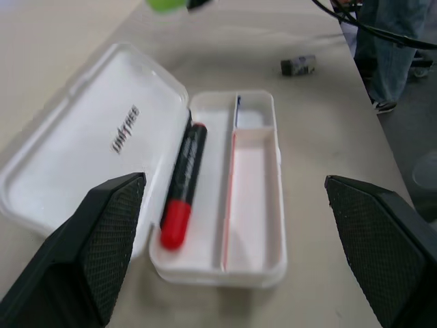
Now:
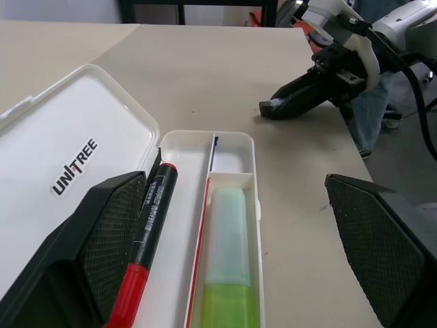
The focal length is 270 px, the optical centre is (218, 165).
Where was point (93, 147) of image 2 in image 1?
[136, 113]
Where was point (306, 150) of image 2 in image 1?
[322, 104]
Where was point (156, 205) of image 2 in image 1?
[191, 156]
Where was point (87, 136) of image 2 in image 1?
[130, 104]
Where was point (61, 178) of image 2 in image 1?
[117, 140]
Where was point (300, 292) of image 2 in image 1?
[315, 220]
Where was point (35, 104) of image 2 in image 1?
[90, 81]
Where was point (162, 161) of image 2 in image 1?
[193, 121]
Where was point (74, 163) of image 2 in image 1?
[124, 127]
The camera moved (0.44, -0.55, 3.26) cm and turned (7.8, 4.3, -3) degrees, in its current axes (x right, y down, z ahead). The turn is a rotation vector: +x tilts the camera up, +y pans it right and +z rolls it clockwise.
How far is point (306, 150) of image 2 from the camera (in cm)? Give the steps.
Same point in image 1: (322, 104)
Lens distortion: small
Without the rotation = (322, 104) rotated by (-7.8, -4.3, 3) degrees = (300, 147)
Shift in x = 300 - 306 = -6 px, too small to triangulate
Depth by eye ≈ 25.0 cm
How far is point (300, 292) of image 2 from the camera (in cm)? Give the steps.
Same point in image 1: (315, 220)
Lens distortion: small
Without the rotation = (315, 220) rotated by (-7.8, -4.3, 3) degrees = (292, 262)
Shift in y = 262 - 292 = -30 px
Pixels from centre = 262 - 165 = 97 px
Depth = (focal length × move down - pixels from centre × move ahead) / shift = (270 × (-0.55) - 97 × 3.26) / (-30) = (-148.5 - 316.22) / (-30) = -464.72 / (-30) = 15.5 cm
